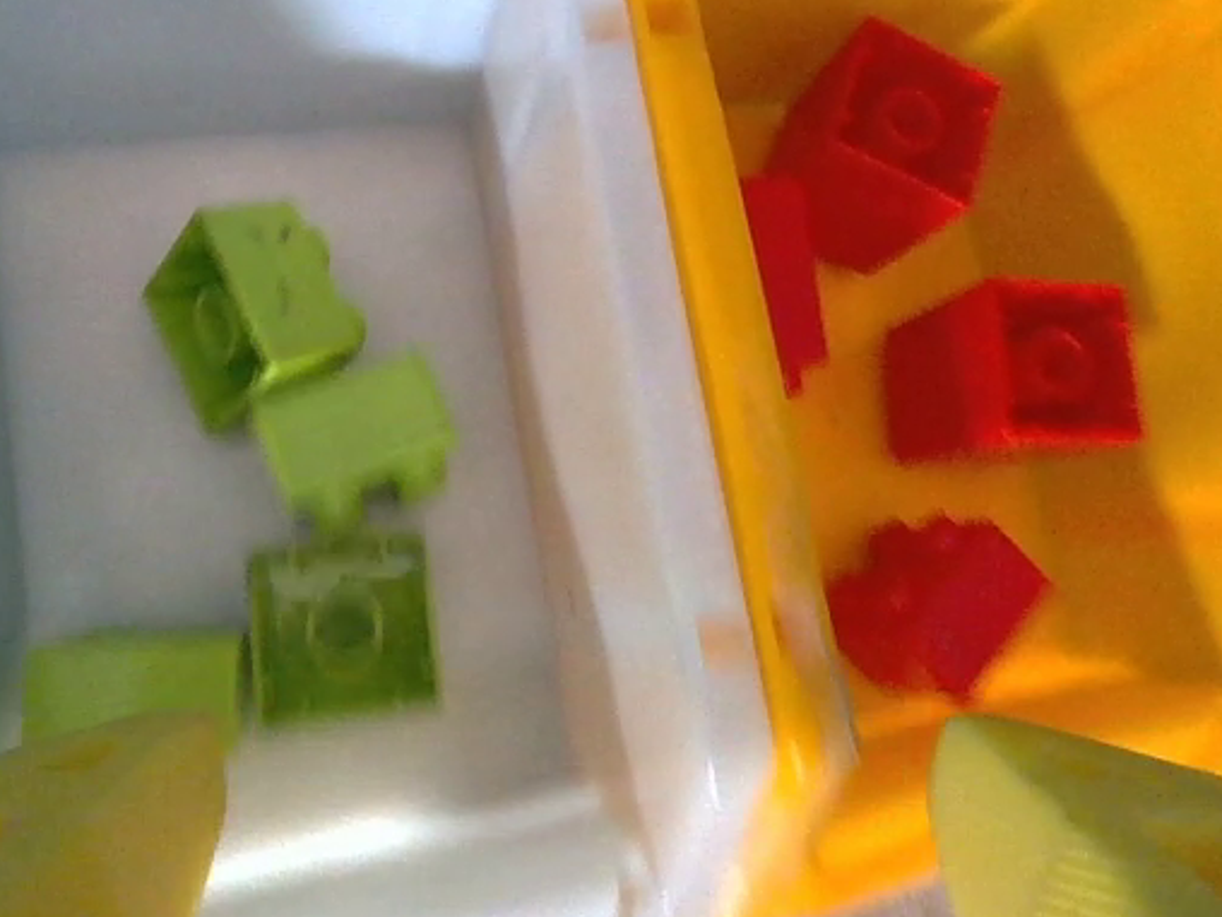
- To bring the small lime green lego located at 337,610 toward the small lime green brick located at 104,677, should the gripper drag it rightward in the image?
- no
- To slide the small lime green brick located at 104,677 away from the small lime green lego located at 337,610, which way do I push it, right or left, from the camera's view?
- left
